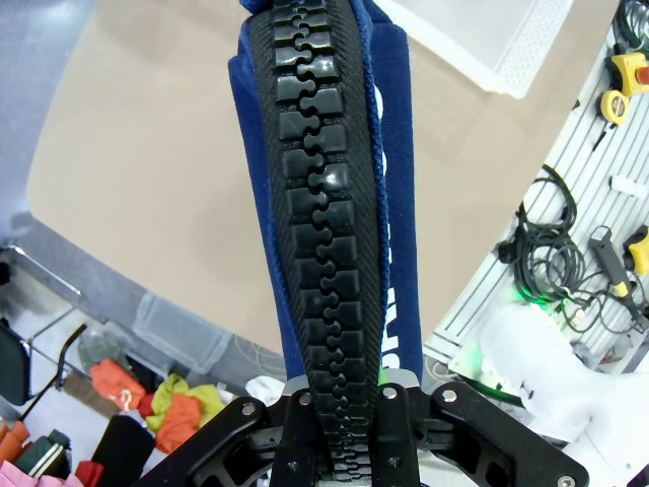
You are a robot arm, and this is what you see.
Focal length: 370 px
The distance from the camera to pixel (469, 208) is 16.9 inches.
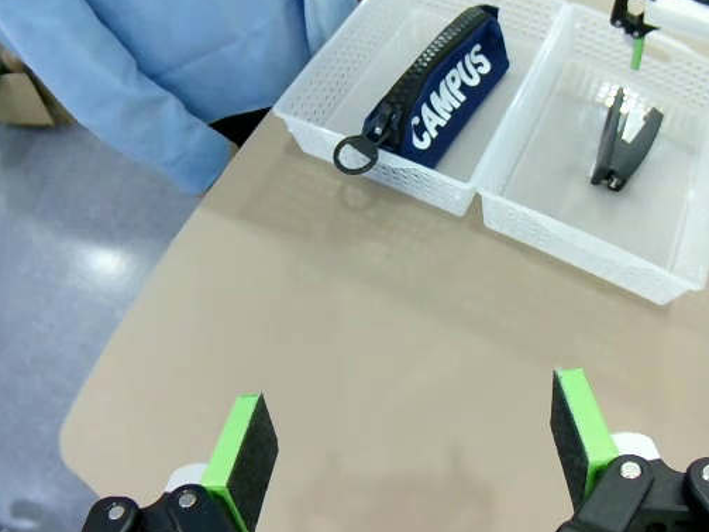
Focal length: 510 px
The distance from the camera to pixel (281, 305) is 19.1 inches.
